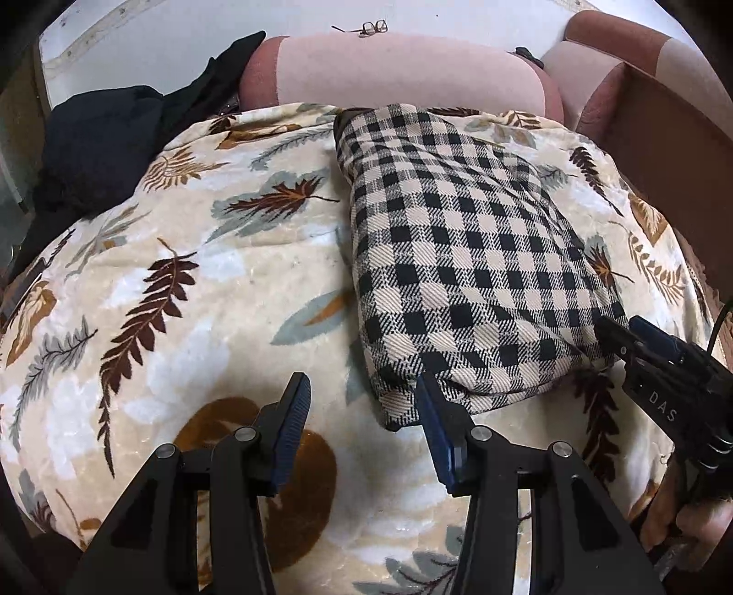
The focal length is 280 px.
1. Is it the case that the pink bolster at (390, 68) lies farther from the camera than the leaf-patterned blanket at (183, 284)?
Yes
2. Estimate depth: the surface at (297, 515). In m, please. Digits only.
0.120
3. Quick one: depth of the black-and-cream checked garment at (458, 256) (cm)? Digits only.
16.9
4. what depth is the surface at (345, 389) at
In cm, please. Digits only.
16.8
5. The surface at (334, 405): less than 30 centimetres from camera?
Yes
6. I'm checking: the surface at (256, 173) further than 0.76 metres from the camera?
No
